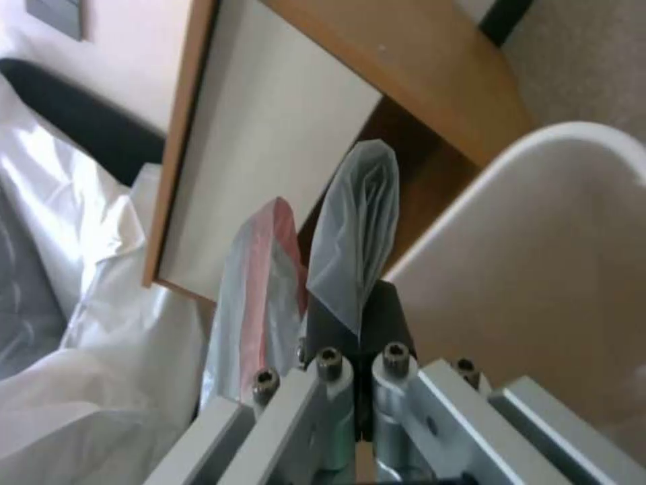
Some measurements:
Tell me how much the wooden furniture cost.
I can't tell what the wooden furniture cost from a photo.
Who's closer to the camera, pixel column 138, row 112 or the bag at column 353, row 222?
The bag at column 353, row 222
What distance is there between pixel column 197, row 211 and pixel column 552, row 59?
533 millimeters
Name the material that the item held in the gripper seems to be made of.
Thin, translucent plastic
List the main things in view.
Gripper, plastic bags, white bin, wooden cabinet
If I'm looking through this camera, how far away is pixel column 562, row 56?
473 millimeters
